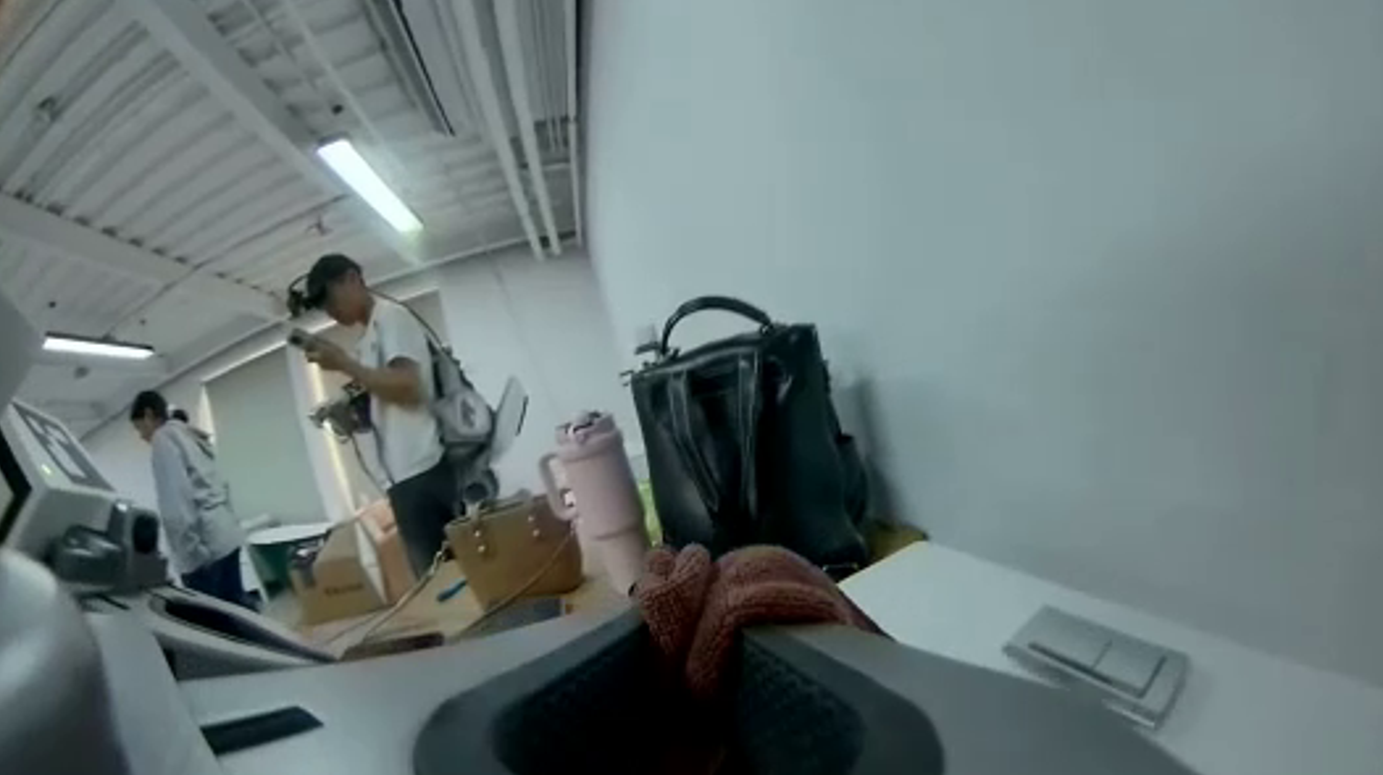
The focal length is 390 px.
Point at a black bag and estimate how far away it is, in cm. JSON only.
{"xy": [753, 458], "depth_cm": 42.3}
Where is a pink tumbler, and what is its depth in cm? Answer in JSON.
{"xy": [590, 453], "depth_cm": 51.1}
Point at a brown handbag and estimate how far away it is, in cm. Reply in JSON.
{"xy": [514, 550], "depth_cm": 56.8}
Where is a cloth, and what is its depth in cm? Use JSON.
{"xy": [711, 597], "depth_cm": 9.5}
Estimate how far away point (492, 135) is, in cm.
191.6
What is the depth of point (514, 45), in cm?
133.0
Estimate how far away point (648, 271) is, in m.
1.50
